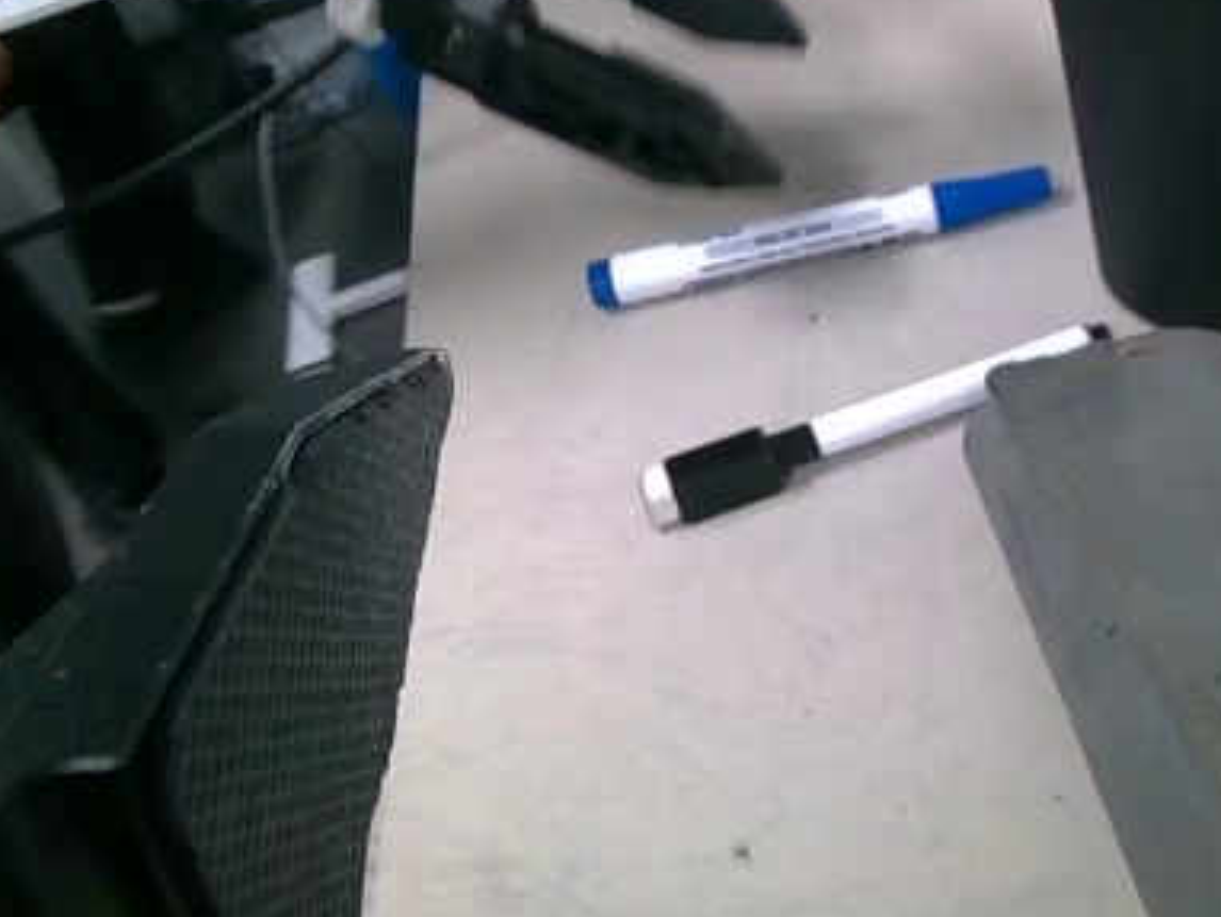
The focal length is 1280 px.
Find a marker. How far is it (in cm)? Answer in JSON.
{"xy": [960, 199], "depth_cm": 33.8}
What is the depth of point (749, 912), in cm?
20.5
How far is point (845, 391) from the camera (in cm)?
30.3
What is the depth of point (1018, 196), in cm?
33.9
